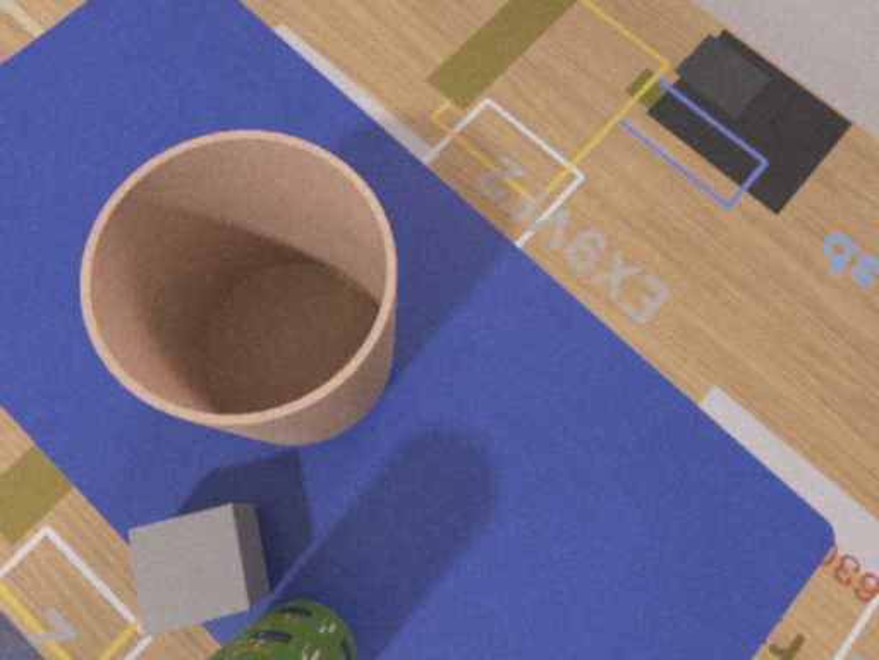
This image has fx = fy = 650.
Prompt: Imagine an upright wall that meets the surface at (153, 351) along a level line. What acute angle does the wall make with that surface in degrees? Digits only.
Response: 2

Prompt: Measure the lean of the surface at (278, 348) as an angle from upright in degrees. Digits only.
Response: 90

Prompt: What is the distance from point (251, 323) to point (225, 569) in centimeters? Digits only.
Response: 12.2

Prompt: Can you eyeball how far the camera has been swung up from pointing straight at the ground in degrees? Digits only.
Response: 15

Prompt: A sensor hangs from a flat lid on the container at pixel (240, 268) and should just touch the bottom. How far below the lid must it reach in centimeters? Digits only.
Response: 11.8

